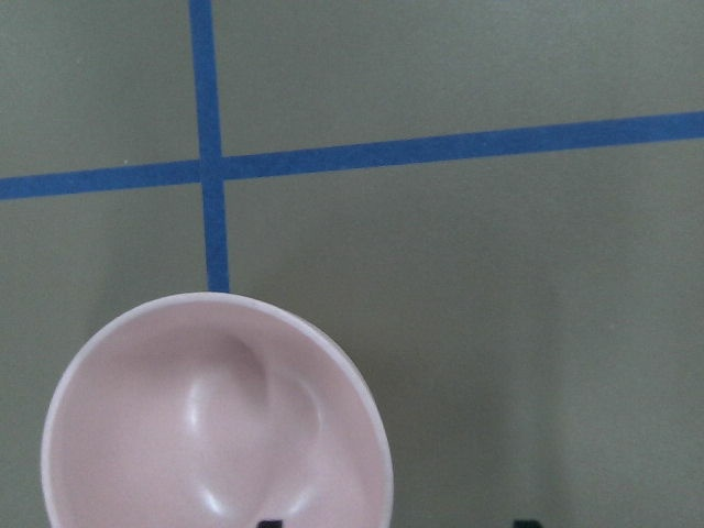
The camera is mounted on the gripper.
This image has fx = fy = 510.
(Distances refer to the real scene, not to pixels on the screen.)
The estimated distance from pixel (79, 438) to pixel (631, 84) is 244 mm.
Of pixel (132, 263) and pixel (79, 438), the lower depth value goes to pixel (79, 438).
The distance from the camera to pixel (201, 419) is 208 mm.
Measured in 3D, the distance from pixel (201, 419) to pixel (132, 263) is 77 mm.
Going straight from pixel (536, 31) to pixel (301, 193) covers 114 mm.
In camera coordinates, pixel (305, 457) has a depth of 204 mm.
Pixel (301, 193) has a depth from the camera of 217 mm.
